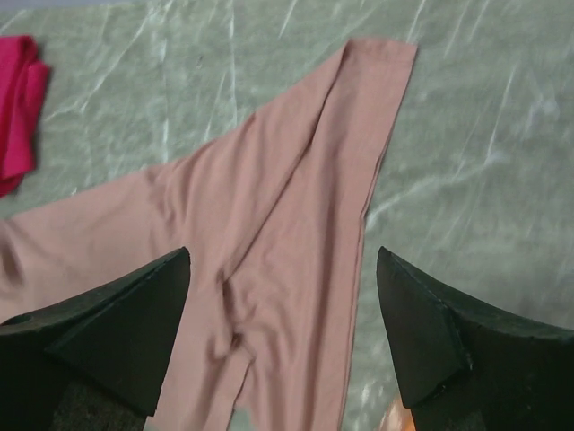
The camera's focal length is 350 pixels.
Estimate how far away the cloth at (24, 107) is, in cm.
50.0
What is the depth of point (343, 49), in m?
0.400
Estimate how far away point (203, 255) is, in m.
0.434
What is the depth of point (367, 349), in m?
0.377
